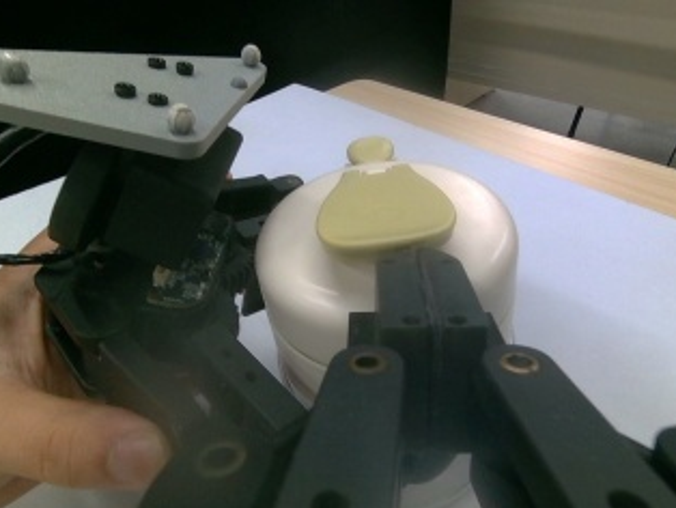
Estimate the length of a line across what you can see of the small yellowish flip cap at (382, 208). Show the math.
Real size ~ 3.2 cm
Opposite edges: (319, 216), (448, 200)
Size in pixels = sqrt((448 - 319)**2 + (216 - 200)**2) = 130 px
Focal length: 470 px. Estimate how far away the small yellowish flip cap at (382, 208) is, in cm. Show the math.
Distance = focal length * real size / size in pixels = 470 * 3.2 / 130 = 11.6 cm
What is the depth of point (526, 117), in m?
1.79
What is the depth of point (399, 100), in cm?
54.3
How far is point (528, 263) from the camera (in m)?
0.28
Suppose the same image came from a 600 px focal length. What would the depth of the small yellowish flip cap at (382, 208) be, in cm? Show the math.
Distance = focal length * real size / size in pixels = 600 * 3.2 / 130 = 14.8 cm
